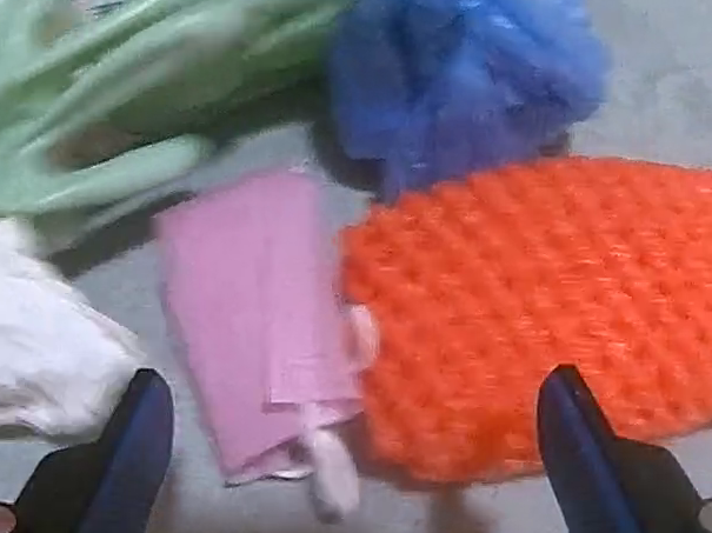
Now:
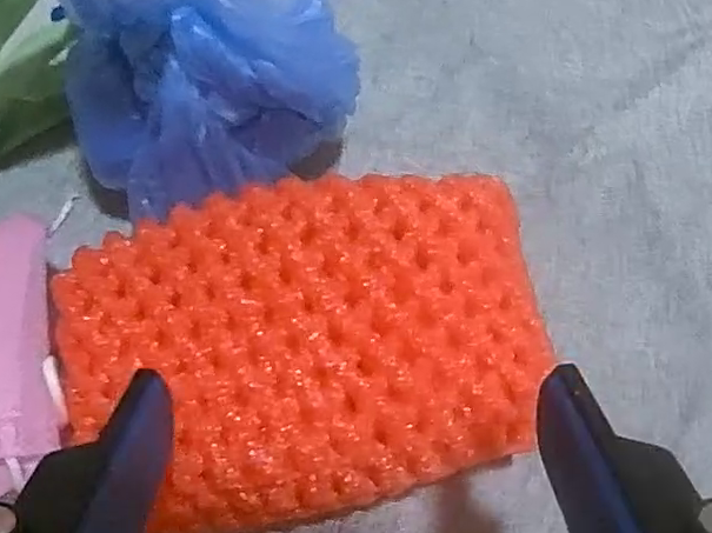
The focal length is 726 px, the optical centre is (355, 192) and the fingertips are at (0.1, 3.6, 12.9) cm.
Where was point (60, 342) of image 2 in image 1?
[355, 291]
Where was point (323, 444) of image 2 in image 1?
[618, 389]
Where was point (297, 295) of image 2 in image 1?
[594, 260]
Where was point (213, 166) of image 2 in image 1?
[483, 144]
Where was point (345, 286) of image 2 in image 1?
[629, 255]
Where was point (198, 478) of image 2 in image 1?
[513, 416]
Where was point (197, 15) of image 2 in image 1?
[493, 5]
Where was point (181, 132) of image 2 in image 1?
[463, 110]
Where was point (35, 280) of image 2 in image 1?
[321, 231]
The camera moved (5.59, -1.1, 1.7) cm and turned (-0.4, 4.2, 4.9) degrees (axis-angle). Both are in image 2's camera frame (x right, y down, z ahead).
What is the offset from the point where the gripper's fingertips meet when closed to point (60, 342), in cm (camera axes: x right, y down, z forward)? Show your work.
Match in image 1: (355, 291)
Lens distortion: too large to triangulate
Depth ~ 15.2 cm
Right of the camera ~ -6.7 cm
Down from the camera ~ 3.4 cm
Offset = (right, down, depth) - fingertips = (-6.7, 3.4, 15.2) - (0.1, 3.6, 12.9) = (-6.8, -0.2, 2.3) cm
Between the fingers? no
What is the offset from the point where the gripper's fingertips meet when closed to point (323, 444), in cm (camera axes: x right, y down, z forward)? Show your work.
Match in image 1: (618, 389)
Lens distortion: too large to triangulate
Depth ~ 13.9 cm
Right of the camera ~ -0.6 cm
Down from the camera ~ 5.1 cm
Offset = (right, down, depth) - fingertips = (-0.6, 5.1, 13.9) - (0.1, 3.6, 12.9) = (-0.7, 1.5, 1.0) cm
Between the fingers? maybe
